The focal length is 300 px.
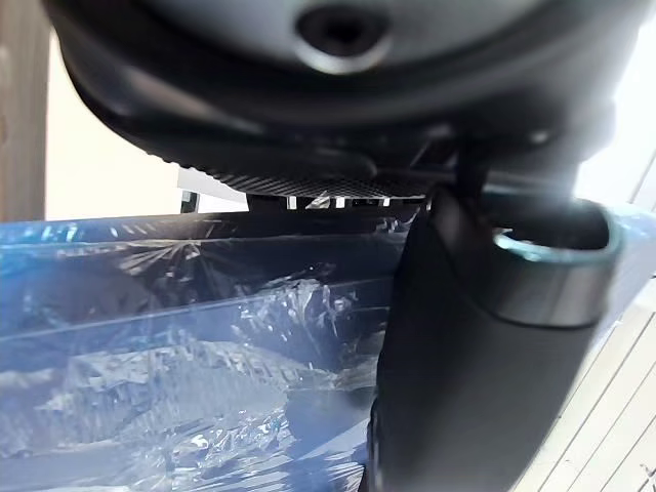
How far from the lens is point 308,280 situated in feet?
0.255

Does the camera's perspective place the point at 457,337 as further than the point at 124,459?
No

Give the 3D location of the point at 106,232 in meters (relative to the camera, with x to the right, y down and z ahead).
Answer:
(-0.051, -0.006, 0.066)

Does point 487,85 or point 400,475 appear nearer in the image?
point 487,85

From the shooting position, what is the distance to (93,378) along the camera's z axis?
0.070 meters

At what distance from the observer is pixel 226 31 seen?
1.60 inches

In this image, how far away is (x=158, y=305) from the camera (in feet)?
0.227

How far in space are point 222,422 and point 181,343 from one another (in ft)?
0.093

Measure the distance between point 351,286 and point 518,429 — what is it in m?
0.046

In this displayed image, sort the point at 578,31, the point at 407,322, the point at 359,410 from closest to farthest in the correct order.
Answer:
the point at 578,31, the point at 407,322, the point at 359,410

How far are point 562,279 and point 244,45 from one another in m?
0.055

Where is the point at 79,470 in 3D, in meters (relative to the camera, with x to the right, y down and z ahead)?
(-0.068, 0.055, 0.078)

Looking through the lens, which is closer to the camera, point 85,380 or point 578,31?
point 578,31

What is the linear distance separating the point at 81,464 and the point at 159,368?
0.118 feet

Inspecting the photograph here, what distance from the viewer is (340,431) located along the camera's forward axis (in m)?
0.101

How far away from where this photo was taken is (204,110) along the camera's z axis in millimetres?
48

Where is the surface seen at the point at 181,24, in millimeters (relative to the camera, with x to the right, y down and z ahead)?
(-21, -31, 40)

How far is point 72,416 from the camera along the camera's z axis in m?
0.072

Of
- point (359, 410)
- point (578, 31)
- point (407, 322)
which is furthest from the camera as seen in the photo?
point (359, 410)

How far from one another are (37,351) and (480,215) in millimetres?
93

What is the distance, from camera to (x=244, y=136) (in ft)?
0.169

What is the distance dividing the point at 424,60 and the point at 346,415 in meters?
0.096

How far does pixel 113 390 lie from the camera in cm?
7.2
